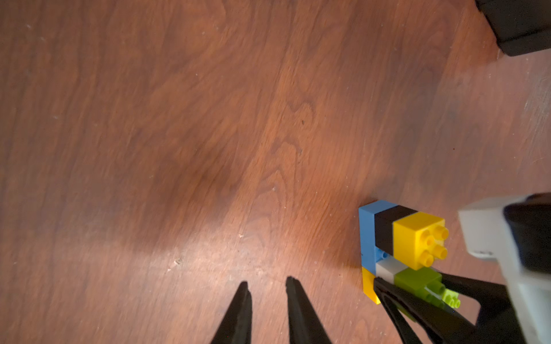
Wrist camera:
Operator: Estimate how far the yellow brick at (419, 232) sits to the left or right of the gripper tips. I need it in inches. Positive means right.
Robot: +4
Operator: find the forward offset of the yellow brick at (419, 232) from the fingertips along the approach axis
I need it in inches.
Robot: 2
